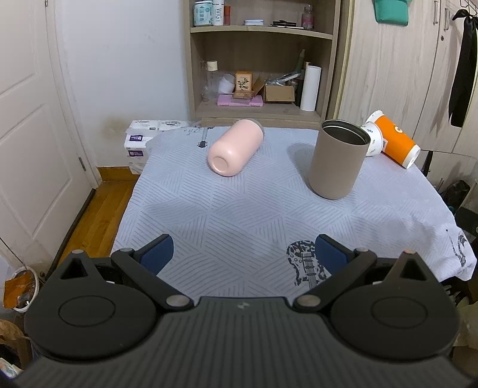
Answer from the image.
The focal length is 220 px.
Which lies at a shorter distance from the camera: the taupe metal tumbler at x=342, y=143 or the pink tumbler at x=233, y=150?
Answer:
The taupe metal tumbler, I think.
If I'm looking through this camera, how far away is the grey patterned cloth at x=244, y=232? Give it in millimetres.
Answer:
Looks like 276 mm.
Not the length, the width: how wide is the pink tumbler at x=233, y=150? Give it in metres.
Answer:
I'd say 0.057 m.
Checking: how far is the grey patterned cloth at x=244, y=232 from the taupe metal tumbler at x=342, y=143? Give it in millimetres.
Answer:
roughly 167 mm
